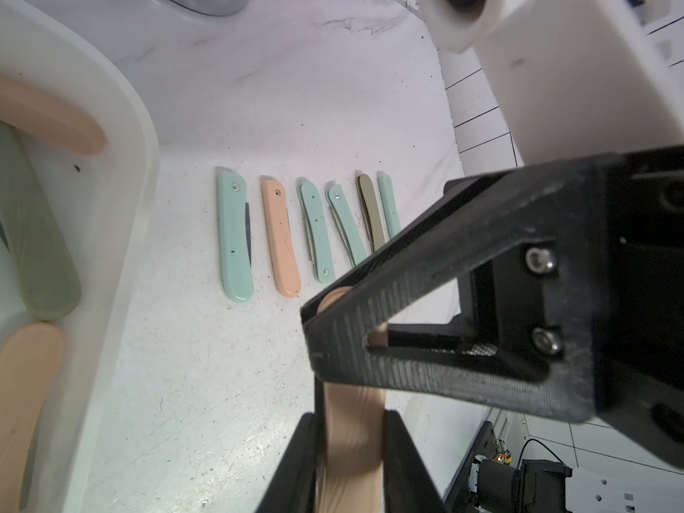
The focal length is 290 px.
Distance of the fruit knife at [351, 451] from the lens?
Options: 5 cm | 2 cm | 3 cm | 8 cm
8 cm
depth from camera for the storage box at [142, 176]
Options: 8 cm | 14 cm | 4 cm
14 cm
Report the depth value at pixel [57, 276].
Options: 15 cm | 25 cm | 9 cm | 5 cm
15 cm
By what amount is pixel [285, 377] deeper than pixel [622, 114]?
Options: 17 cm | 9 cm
17 cm
